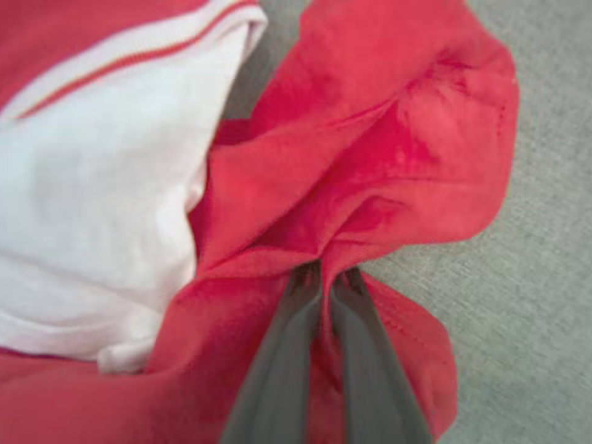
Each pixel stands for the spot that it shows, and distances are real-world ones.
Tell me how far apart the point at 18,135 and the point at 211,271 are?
0.06 meters

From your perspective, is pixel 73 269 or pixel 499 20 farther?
pixel 499 20

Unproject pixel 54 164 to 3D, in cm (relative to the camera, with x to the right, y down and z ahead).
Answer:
(-5.7, -1.4, 7.3)

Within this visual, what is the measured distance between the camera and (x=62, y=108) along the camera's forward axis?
0.244ft

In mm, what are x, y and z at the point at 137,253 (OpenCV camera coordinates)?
(-43, 9, 85)

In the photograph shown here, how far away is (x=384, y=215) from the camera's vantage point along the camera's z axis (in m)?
0.09

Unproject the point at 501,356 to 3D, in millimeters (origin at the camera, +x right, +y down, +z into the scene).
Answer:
(71, 46, 99)

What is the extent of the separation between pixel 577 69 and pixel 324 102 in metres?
0.10

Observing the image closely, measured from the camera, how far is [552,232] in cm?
9.8

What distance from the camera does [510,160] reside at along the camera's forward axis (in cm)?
9.6

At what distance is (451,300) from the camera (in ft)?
0.34

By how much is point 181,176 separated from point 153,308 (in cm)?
4.0

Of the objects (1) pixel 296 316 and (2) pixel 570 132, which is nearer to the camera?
(1) pixel 296 316

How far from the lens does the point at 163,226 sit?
8.8 centimetres

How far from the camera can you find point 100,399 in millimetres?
84

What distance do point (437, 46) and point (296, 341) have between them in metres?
0.09

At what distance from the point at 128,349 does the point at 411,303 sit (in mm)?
90

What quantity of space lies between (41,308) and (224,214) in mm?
58

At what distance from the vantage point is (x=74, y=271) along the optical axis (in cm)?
8.1

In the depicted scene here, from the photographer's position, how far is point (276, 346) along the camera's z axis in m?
0.07
